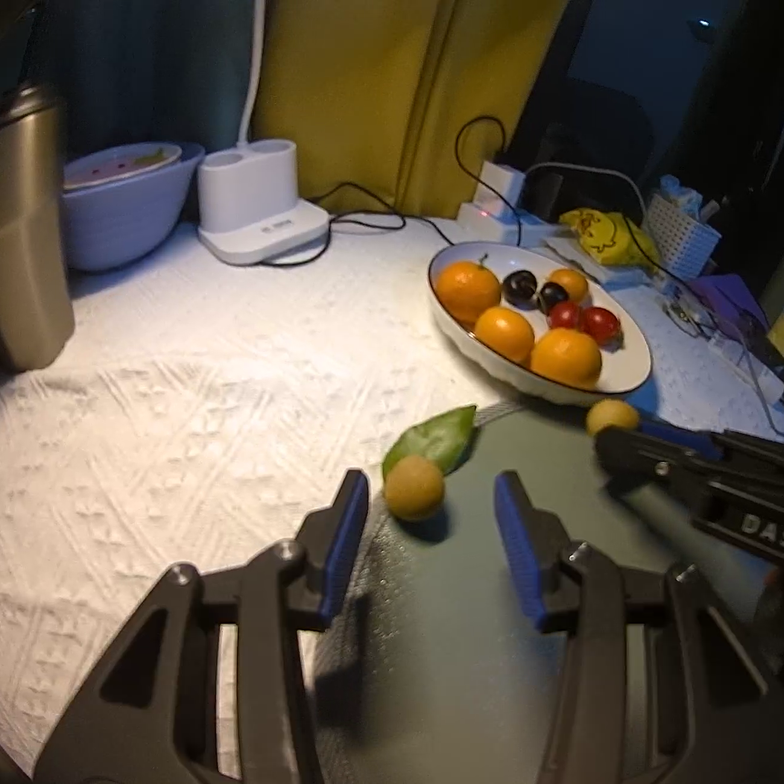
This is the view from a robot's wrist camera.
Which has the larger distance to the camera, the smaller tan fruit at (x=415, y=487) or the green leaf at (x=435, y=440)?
green leaf

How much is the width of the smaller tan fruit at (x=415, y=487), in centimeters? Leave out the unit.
2.3

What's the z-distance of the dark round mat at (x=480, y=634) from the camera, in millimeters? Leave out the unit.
117

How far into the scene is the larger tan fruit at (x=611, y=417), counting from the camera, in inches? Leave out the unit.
6.5

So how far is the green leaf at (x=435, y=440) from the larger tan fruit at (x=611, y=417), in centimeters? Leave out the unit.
8.7

